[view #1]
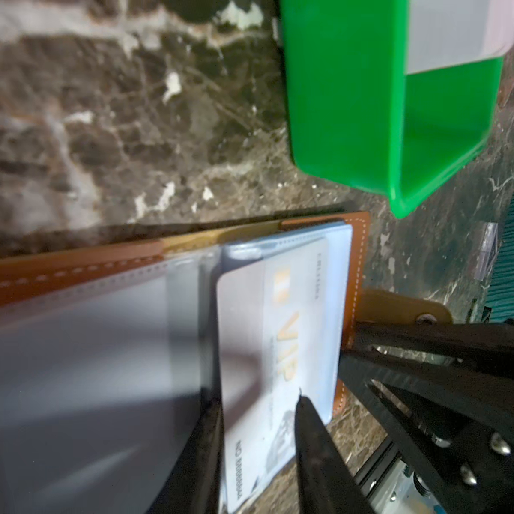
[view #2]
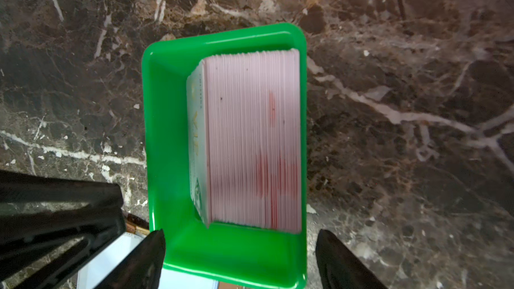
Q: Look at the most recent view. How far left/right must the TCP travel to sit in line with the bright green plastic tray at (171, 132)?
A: left 4.5 centimeters
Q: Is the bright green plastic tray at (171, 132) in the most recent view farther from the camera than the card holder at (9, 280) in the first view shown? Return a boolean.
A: true
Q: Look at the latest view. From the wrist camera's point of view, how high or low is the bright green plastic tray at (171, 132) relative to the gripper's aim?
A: up 2.7 centimeters
